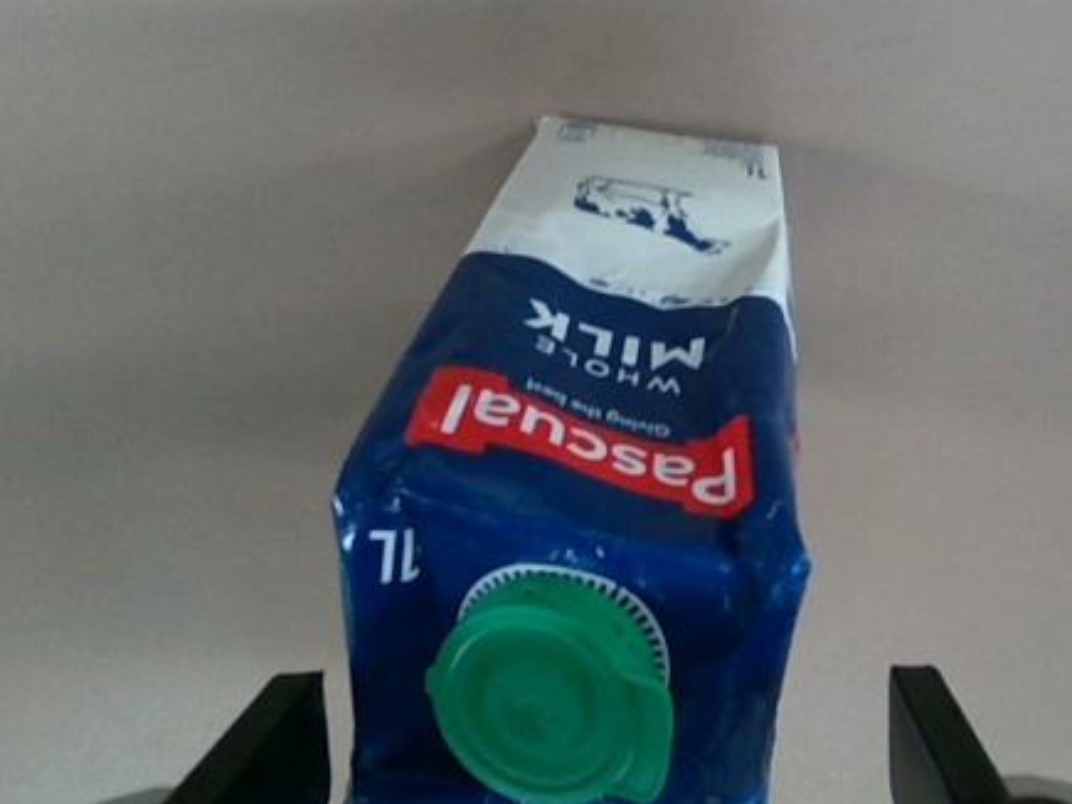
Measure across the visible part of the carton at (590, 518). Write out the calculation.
Physical size ≈ 6.8 cm
Edge pixels: (336, 485), (805, 547)
Size in pixels = sqrt((805 - 336)^2 + (547 - 485)^2) = 473 px
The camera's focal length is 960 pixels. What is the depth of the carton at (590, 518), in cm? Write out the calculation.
Depth = focal length * physical size / size in pixels = 960 * 6.8 / 473 = 13.8 cm
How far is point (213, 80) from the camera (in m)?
0.294
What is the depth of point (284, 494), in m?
0.360
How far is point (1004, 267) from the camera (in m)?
0.314
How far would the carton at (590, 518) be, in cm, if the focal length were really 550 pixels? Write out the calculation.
Depth = focal length * physical size / size in pixels = 550 * 6.8 / 473 = 7.9 cm
